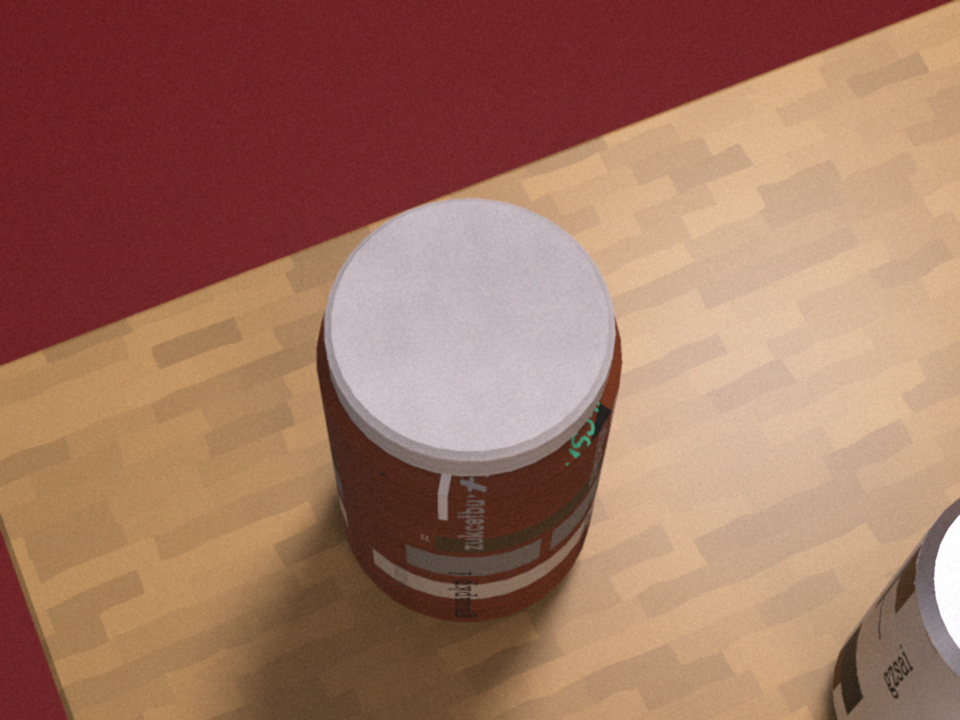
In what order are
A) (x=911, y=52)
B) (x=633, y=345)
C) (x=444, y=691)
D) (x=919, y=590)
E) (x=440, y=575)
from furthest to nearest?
(x=911, y=52)
(x=633, y=345)
(x=444, y=691)
(x=440, y=575)
(x=919, y=590)

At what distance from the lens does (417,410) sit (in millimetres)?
459

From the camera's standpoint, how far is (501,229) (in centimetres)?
48.2

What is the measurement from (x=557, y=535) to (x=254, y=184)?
1.124 meters

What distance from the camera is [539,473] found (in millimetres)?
472

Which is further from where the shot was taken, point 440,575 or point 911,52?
point 911,52

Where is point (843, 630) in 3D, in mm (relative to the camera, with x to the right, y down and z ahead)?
(121, 90, 587)

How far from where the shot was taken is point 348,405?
1.525ft

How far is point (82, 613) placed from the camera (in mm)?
585

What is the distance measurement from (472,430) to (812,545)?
0.188m

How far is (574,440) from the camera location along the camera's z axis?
474 millimetres

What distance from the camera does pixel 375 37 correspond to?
5.503ft

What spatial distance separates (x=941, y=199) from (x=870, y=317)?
0.058 m

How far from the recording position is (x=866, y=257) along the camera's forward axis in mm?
645

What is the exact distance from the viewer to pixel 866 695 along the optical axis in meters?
0.532

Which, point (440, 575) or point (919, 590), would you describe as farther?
point (440, 575)

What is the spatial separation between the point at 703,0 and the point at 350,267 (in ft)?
4.234

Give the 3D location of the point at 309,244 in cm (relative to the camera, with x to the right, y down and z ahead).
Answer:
(-15.3, -10.4, 158.4)

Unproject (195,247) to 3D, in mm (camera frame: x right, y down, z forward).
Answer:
(-256, -101, 1581)

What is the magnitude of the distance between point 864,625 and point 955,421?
0.112 m

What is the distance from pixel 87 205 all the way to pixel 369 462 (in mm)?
1182

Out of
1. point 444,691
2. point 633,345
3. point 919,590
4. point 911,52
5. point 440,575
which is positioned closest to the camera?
point 919,590

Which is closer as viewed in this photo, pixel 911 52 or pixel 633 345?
pixel 633 345
